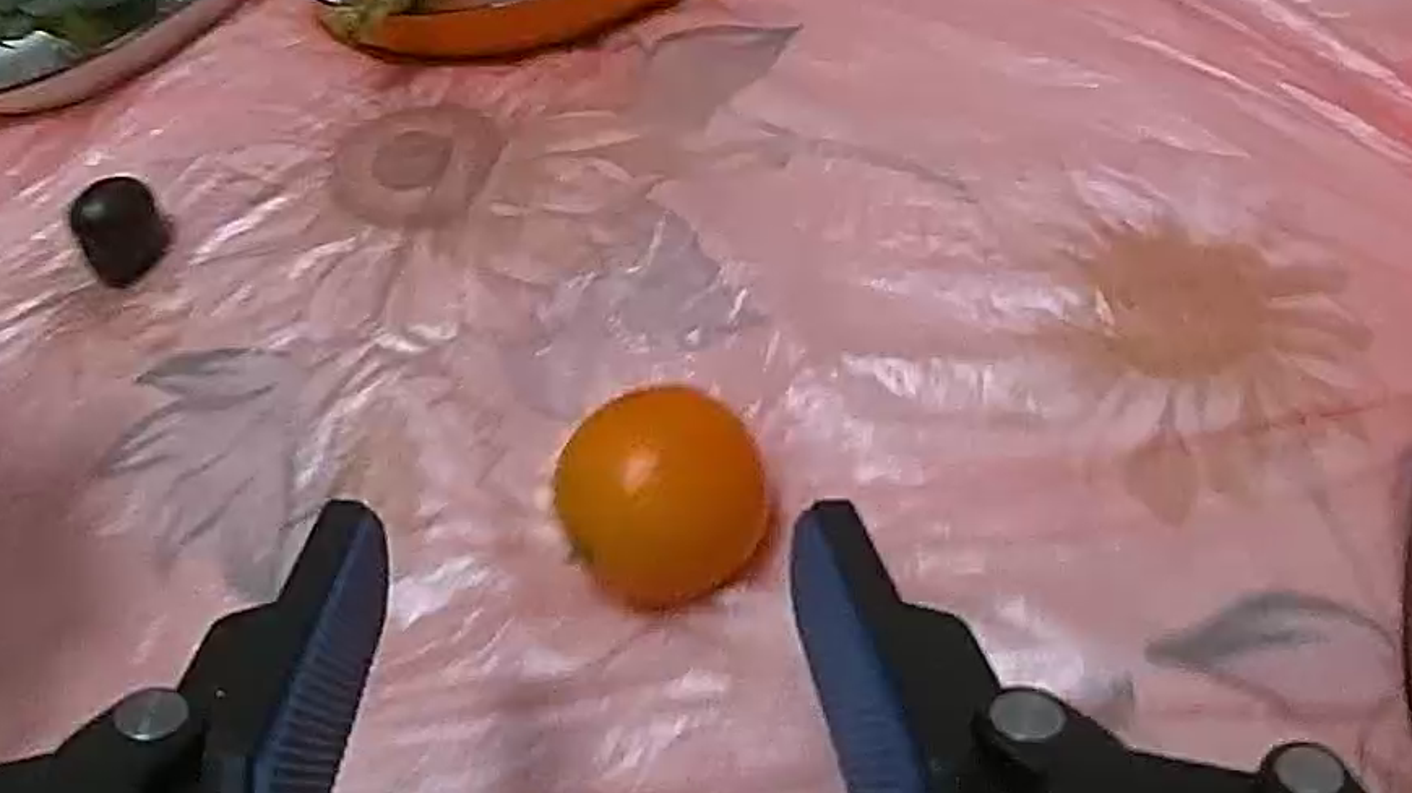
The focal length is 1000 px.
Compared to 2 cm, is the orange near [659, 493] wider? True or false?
true
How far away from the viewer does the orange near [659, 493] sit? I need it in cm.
It's roughly 16.2 cm from the lens.
